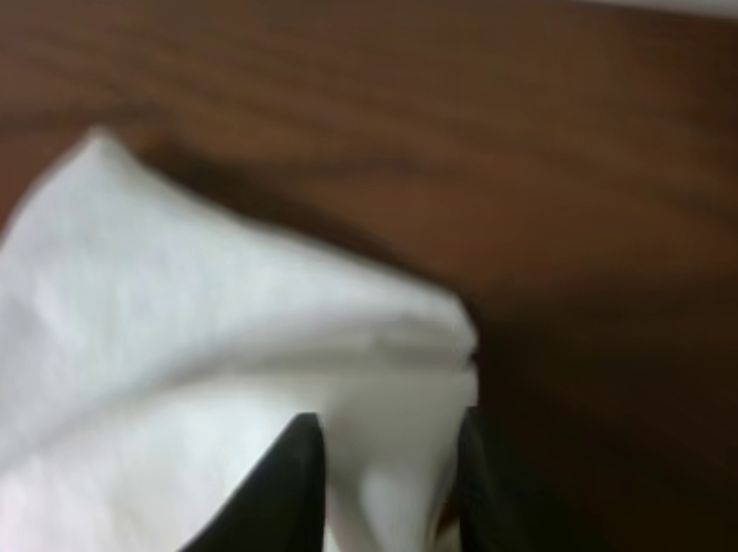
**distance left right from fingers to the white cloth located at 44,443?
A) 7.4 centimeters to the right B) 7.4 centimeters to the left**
B)

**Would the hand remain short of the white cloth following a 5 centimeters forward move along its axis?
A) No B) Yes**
A)

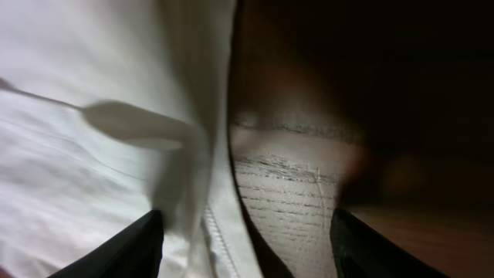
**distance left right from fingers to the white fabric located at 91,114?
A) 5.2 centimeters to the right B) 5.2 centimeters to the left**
B)

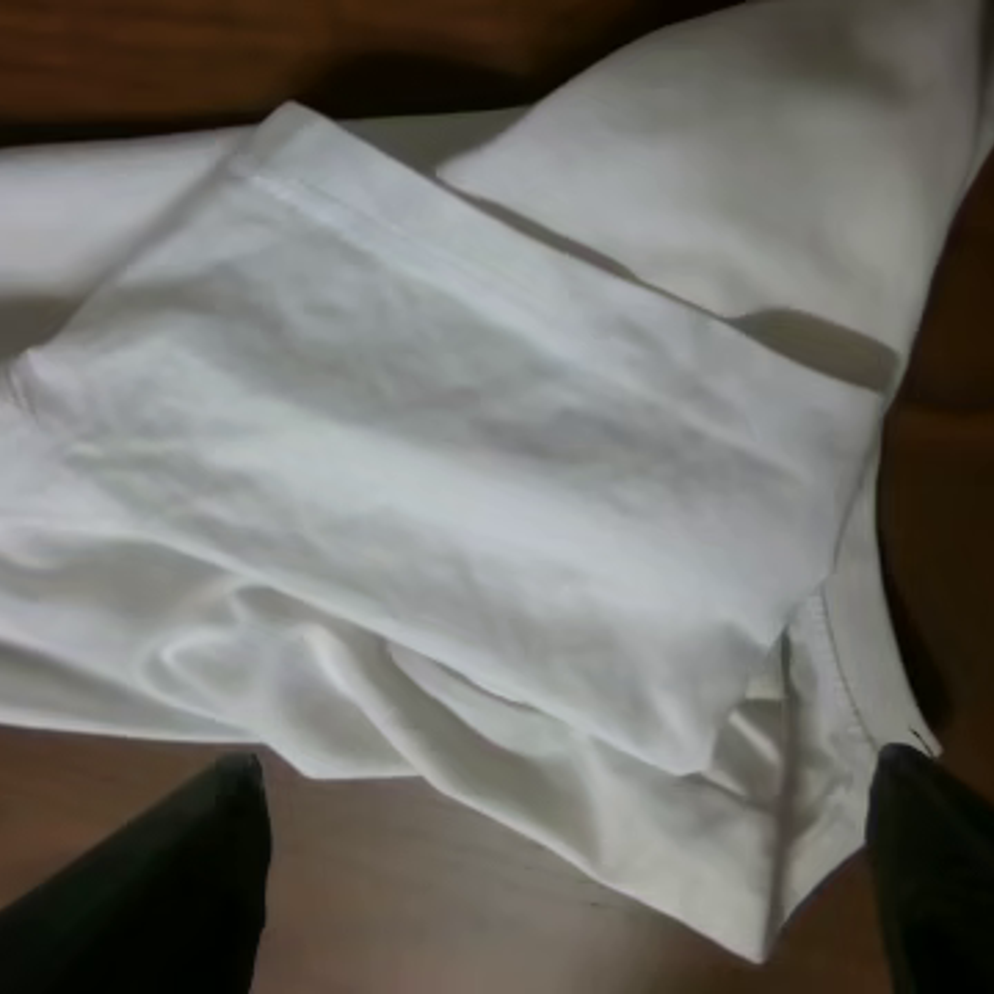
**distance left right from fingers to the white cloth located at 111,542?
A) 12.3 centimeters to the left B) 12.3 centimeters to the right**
A)

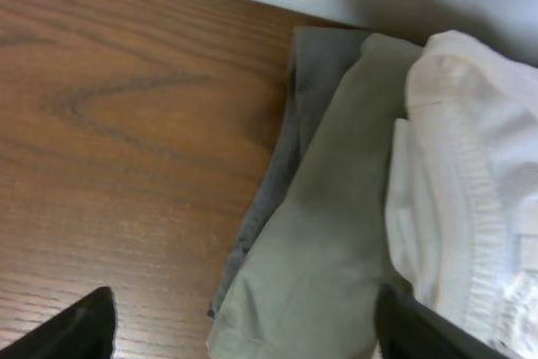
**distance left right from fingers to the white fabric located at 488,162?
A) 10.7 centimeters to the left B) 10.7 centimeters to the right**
B)

